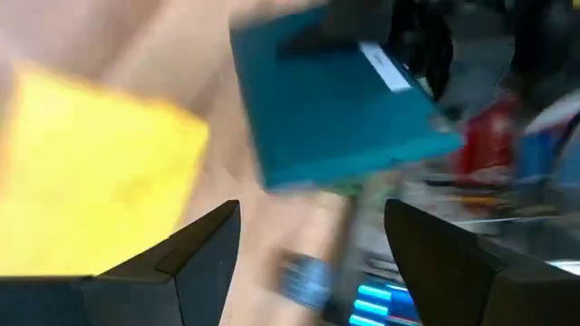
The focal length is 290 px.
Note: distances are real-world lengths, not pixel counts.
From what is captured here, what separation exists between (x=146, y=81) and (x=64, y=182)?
10.1cm

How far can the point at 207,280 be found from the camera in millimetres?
70

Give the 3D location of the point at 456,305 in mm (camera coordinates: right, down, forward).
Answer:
(40, 33, 69)

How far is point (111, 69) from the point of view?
229mm

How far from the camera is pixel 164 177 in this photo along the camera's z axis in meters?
0.258

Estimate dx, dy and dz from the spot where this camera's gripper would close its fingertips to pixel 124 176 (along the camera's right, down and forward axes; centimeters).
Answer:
(-14.2, -0.9, 12.5)

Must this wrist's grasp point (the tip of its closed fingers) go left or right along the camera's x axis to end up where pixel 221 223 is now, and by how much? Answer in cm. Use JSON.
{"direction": "left", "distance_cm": 2.9}

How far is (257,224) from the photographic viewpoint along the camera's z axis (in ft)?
1.112

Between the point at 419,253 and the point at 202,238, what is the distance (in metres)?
0.060

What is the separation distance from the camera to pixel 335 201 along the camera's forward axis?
1.505 feet

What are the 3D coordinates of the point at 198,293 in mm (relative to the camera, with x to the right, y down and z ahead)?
(-20, 29, 65)

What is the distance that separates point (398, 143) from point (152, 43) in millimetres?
226

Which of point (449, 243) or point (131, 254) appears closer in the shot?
point (449, 243)

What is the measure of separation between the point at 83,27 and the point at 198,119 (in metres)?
0.111

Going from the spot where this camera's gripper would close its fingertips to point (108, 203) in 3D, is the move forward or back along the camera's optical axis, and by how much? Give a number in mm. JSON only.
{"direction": "forward", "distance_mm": 116}

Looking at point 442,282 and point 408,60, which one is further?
point 408,60

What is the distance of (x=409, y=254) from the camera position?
0.088m

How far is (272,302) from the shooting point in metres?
0.352

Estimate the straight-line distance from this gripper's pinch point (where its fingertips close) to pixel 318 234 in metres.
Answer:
0.327

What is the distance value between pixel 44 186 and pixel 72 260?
0.183 feet

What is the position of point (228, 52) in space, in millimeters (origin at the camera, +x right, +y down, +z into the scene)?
(-65, -120, 315)

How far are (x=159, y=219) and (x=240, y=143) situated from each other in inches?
4.53

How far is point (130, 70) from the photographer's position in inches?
9.46

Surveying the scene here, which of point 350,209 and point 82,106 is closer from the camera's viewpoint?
point 82,106

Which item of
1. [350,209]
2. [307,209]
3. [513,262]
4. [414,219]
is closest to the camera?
[513,262]

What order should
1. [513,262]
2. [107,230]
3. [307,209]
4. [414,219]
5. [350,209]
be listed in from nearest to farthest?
[513,262] → [414,219] → [107,230] → [307,209] → [350,209]

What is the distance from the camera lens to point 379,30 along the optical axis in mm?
195
